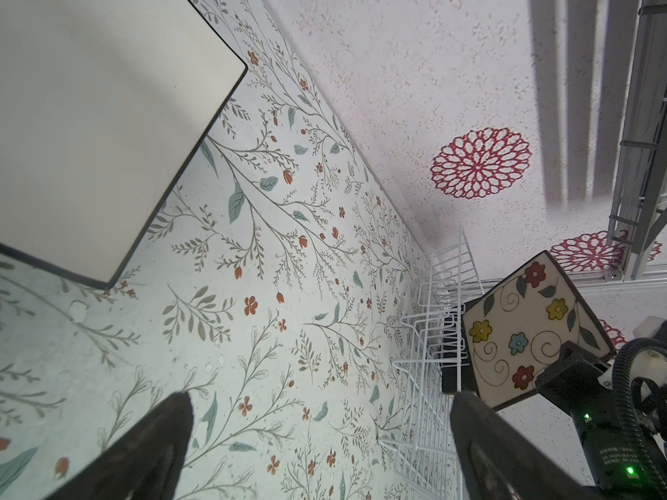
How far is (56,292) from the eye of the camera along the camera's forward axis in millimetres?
153

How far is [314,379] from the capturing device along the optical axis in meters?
0.316

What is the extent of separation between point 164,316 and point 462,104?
1.653ft

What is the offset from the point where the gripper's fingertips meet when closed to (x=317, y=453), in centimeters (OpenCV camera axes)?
(-1.3, 15.6, 20.9)

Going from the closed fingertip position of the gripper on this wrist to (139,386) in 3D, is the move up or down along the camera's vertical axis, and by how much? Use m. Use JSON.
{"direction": "down", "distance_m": 0.033}

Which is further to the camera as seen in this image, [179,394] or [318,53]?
[318,53]

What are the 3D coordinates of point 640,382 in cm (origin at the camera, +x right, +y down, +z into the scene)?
(29.9, 12.0, 28.7)

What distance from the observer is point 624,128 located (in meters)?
0.347

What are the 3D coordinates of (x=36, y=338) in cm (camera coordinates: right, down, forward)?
(-15.8, 4.5, 14.3)

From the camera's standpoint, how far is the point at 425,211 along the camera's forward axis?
687mm

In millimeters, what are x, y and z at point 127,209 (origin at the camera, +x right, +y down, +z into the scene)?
(-125, -23, 165)

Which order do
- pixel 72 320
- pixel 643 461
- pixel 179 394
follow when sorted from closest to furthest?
pixel 179 394 → pixel 72 320 → pixel 643 461

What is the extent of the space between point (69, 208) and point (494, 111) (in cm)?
55.1

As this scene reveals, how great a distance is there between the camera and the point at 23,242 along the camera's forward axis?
0.417ft

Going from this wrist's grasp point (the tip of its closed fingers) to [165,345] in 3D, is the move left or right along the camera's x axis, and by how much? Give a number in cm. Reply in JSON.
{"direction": "left", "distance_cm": 11.4}

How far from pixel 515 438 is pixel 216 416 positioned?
0.700 feet

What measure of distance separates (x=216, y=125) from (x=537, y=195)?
62.6 cm

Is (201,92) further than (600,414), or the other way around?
(600,414)

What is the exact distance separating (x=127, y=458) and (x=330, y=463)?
32.0 centimetres

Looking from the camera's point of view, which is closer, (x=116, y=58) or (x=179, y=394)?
(x=179, y=394)

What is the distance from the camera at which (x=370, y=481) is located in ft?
1.247

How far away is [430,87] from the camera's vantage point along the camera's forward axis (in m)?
0.450

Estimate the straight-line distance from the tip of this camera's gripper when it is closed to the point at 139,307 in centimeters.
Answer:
15.7

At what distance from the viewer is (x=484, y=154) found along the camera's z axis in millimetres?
536

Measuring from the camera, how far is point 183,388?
0.199m

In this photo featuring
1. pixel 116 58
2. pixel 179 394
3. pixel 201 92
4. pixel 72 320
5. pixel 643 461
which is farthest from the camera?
pixel 643 461

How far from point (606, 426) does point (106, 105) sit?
1.623 ft
